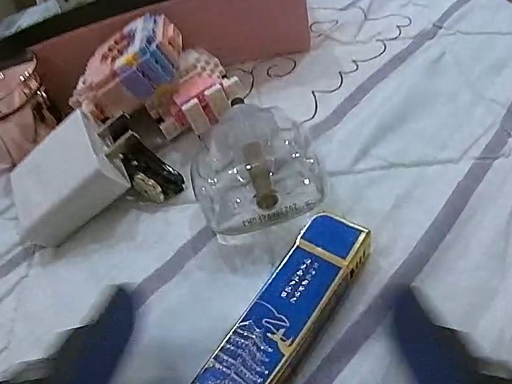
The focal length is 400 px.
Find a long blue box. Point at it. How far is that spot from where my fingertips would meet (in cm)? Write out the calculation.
Where the fingertips would meet: at (264, 298), depth ≈ 12.9 cm
Long blue box: at (276, 330), depth ≈ 10.8 cm
Ahead = object depth - fingertip depth = 10.8 - 12.9 = -2.1 cm
Right of the fingertips ≈ 0.3 cm
Down from the fingertips ≈ 0.4 cm
Total distance = sqrt(ahead^2 + right^2 + down^2) = sqrt((-2.1)^2 + 0.3^2 + 0.4^2) = 2.2 cm
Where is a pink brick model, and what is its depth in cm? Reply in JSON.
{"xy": [148, 73], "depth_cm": 16.1}
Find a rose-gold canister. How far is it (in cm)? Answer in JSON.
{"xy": [13, 114], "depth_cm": 16.8}
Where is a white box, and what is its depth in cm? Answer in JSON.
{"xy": [64, 192], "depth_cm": 14.4}
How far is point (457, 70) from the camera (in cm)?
18.4
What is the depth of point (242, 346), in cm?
10.7
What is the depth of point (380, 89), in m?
0.183
